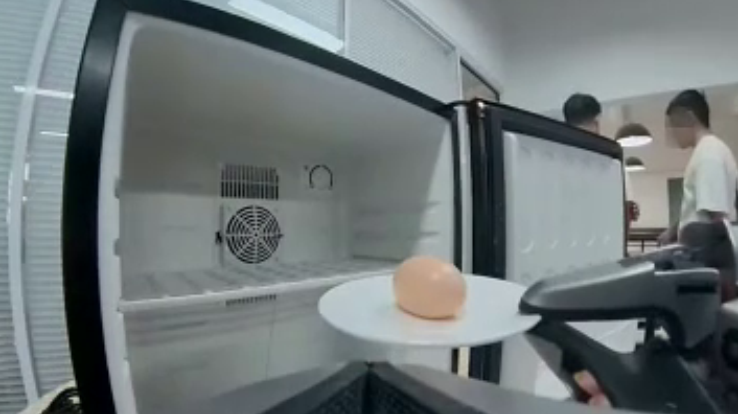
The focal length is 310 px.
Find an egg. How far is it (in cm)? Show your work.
Location: (431, 287)
Edge pixels: (394, 288), (465, 288)
Apparent size = 465 − 394 = 71 px
Real size ≈ 4.7 cm
Depth = focal length × real size ÷ apparent size = 310 × 4.7 ÷ 71 = 20.5 cm
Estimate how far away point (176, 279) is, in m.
0.310
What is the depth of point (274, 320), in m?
0.452
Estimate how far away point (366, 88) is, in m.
0.311
